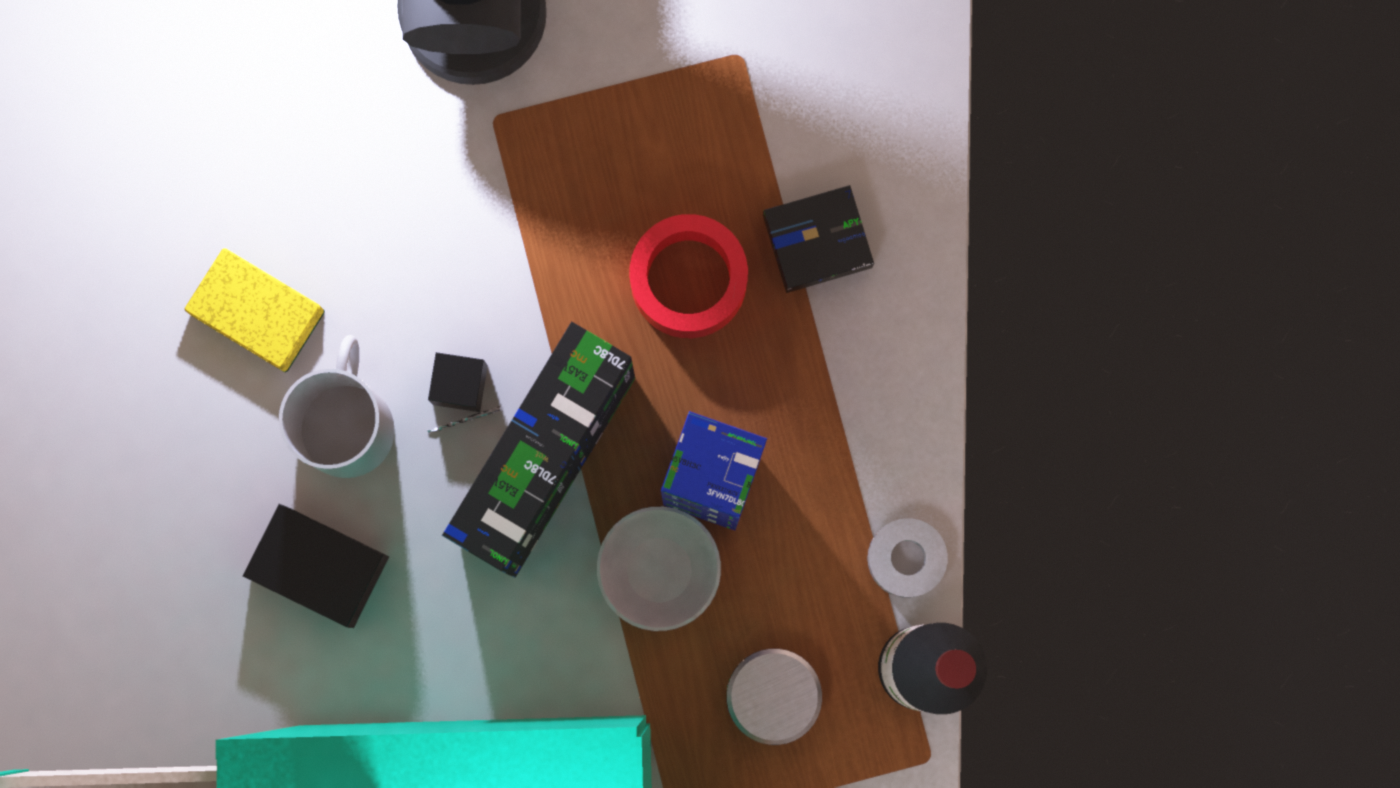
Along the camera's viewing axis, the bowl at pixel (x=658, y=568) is 7.1 ft out.
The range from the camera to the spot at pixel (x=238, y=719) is 7.0 ft.
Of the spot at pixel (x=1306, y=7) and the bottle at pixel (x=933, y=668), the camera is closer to the bottle at pixel (x=933, y=668).
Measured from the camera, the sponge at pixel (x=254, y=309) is 7.0 ft away.
